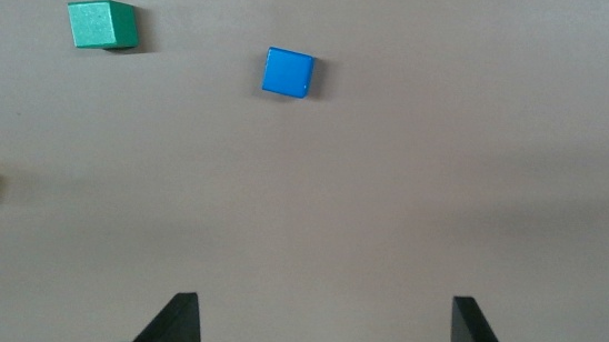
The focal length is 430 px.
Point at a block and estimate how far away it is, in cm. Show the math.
Position in the image: (102, 23)
Opposite edges: (101, 0), (105, 48)
Apparent size = sqrt((105 - 101)^2 + (48 - 0)^2) = 48 px
Physical size ≈ 5.4 cm
Distance from the camera = focal length * physical size / apparent size = 430 * 5.4 / 48 = 48.4 cm
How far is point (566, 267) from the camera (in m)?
0.58
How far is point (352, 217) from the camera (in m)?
0.57
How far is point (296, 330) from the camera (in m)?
0.61
